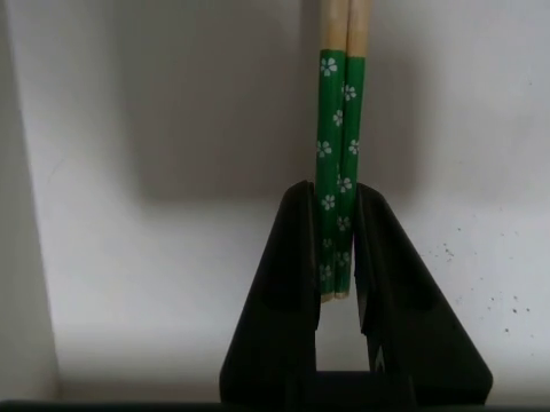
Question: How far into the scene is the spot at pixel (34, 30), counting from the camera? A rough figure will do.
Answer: Roughly 5 inches

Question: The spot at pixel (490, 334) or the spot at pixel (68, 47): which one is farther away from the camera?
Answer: The spot at pixel (490, 334)

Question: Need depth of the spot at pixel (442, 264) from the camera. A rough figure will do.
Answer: Roughly 6 inches

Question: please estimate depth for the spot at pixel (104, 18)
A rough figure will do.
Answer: Roughly 5 inches

